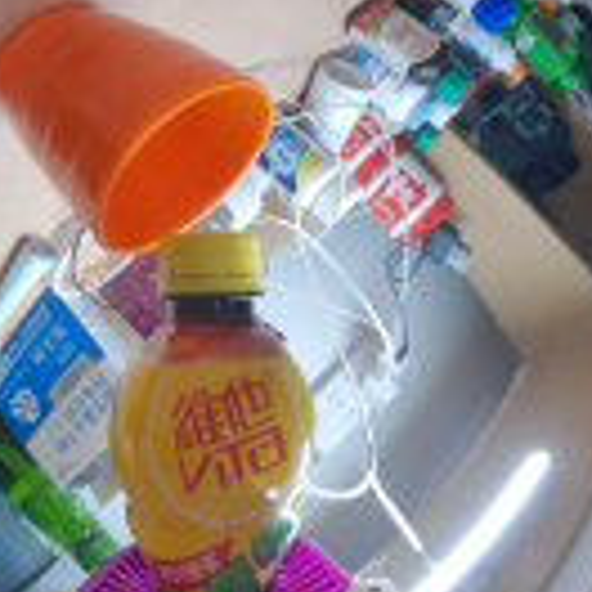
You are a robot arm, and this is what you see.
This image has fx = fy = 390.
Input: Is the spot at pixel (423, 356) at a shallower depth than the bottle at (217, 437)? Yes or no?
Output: No
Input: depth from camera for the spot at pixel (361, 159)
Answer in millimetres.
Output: 442 millimetres
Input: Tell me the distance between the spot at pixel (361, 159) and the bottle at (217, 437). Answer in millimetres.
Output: 423 millimetres
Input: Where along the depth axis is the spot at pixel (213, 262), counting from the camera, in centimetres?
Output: 8.9 centimetres
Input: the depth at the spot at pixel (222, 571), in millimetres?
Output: 78 millimetres
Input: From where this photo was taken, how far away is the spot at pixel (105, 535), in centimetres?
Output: 29.1 centimetres
